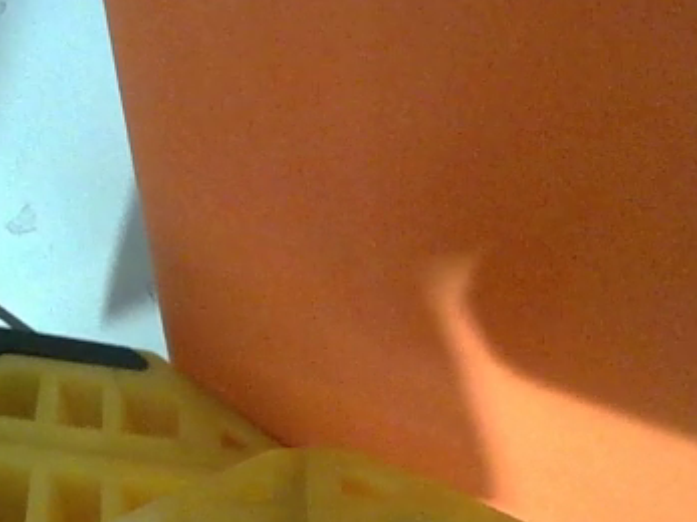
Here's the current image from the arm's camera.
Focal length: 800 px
Q1. Work out which of the sheet at x=448, y=71 and the surface at x=107, y=290 is closer to the camera.
A1. sheet at x=448, y=71

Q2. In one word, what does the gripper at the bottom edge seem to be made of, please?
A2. Plastic

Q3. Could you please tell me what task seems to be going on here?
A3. A gripper appears to be held close to a flat orange surface, perhaps to handle it.

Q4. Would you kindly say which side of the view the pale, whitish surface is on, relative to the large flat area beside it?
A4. The pale surface is to the left of the large orange area.

